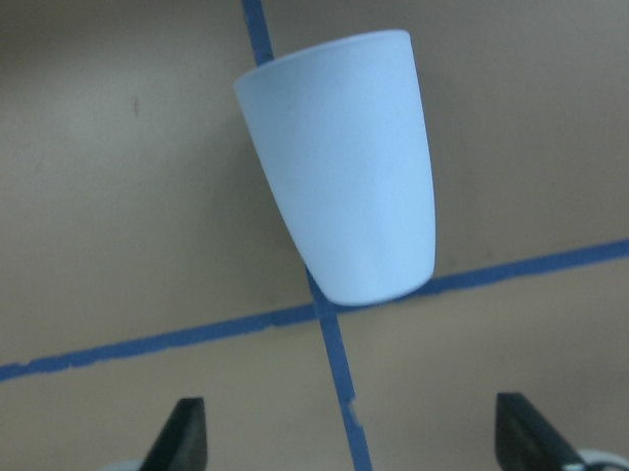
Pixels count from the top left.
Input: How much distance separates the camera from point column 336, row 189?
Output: Its depth is about 8 inches.
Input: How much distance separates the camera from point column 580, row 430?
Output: Its depth is about 11 inches.
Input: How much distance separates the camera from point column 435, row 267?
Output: Its depth is about 10 inches.
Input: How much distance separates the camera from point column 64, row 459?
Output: Its depth is about 11 inches.
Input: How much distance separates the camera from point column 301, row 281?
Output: Its depth is about 11 inches.
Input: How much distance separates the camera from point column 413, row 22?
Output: Its depth is about 10 inches.
